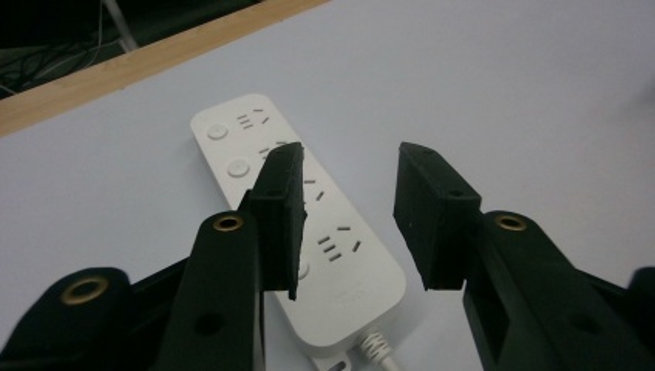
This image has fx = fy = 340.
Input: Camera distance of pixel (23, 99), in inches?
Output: I'd say 15 in.
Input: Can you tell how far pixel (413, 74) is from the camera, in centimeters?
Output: Estimated at 35 cm.
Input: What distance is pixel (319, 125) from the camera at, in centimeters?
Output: The depth is 31 cm.
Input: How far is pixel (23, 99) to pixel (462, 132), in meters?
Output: Just about 0.46 m.
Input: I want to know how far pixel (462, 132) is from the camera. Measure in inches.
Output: Roughly 12 in.
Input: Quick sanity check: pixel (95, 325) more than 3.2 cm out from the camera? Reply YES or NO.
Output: YES
